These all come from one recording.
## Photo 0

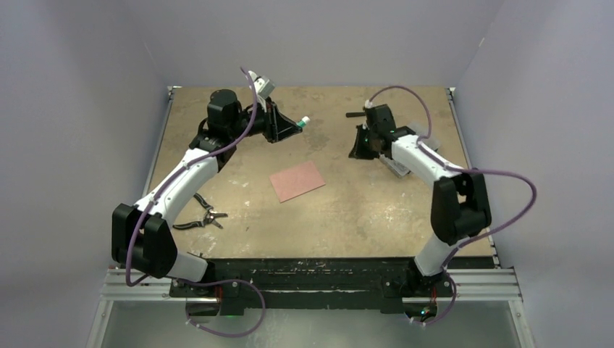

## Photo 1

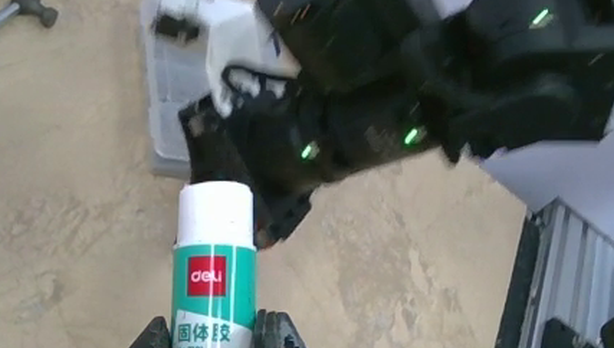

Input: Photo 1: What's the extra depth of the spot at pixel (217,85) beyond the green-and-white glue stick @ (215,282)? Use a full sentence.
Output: Subtracting the depth of the green-and-white glue stick @ (215,282) from that of the spot at pixel (217,85) gives 0.228 m.
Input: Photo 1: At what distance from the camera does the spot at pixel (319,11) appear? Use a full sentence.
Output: Relative to the camera, the spot at pixel (319,11) sits at a depth of 0.277 m.
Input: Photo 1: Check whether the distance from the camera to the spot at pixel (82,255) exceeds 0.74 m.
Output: No
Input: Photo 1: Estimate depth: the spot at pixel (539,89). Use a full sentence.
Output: Seen from the camera, the spot at pixel (539,89) lies at a depth of 0.283 m.
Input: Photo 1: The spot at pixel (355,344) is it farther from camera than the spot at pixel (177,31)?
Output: Yes
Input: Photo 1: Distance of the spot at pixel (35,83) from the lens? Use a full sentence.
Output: The camera sees the spot at pixel (35,83) at a depth of 0.522 m.
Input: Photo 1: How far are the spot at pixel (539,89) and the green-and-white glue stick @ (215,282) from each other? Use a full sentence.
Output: The real-world distance between the spot at pixel (539,89) and the green-and-white glue stick @ (215,282) is approximately 0.205 m.
